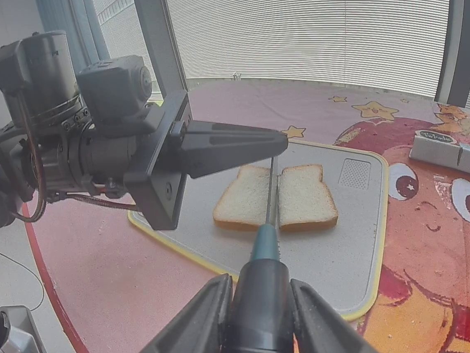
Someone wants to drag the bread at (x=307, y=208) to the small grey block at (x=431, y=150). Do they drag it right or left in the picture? Right.
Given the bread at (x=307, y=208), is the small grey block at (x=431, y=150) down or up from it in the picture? Up.
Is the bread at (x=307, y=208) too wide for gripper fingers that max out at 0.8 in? Yes.
